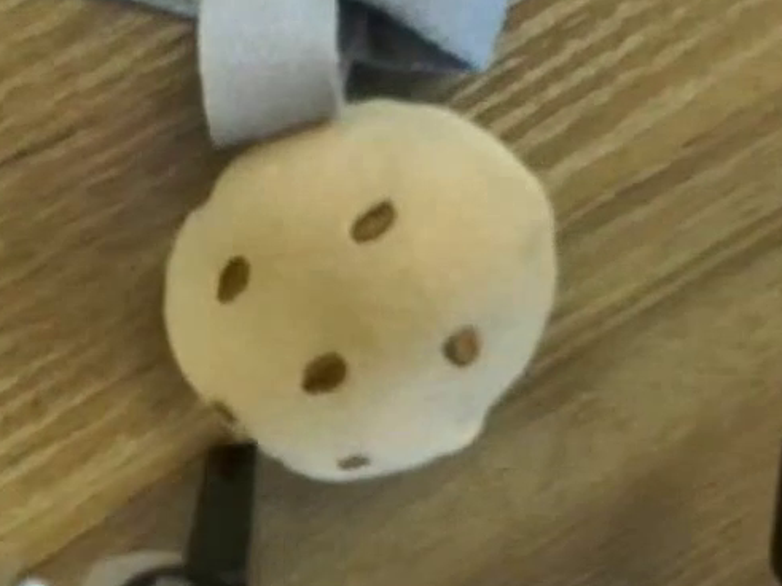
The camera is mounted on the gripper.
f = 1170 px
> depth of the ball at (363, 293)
5.7 inches from the camera.
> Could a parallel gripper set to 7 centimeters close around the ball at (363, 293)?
yes
